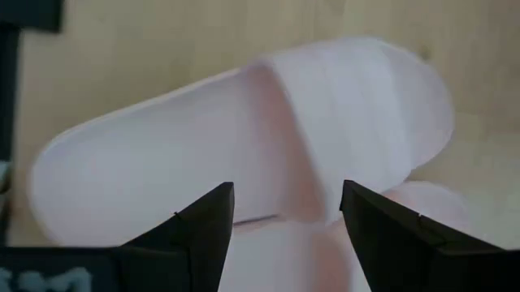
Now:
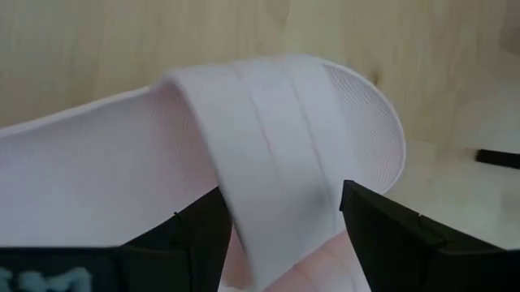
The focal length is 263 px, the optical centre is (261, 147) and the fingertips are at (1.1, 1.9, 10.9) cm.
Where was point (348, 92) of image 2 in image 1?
[402, 71]
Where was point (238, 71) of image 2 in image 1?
[319, 55]
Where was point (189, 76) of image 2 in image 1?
[282, 60]
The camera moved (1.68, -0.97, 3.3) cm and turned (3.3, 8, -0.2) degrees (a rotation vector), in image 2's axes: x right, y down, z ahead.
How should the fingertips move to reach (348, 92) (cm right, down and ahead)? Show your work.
In image 1: (402, 71)
Lens distortion: small
With the camera's turn undone = (402, 71) rotated by (-3.3, -8, 0.2) degrees = (356, 92)
Disparity in x = 356 - 348 = 8 px, too small to triangulate
Estimated depth ≈ 14.7 cm
Right of the camera = (x - centre x) * depth / focal length = (348 - 261) * 14.7 / 263 = 4.9 cm
Down from the camera = (y - centre y) * depth / focal length = (92 - 147) * 14.7 / 263 = -3.1 cm
From the fingertips = (right, down, depth) - fingertips = (4.9, -3.1, 14.7) - (1.1, 1.9, 10.9) = (3.8, -5.0, 3.8) cm
Between the fingers? no
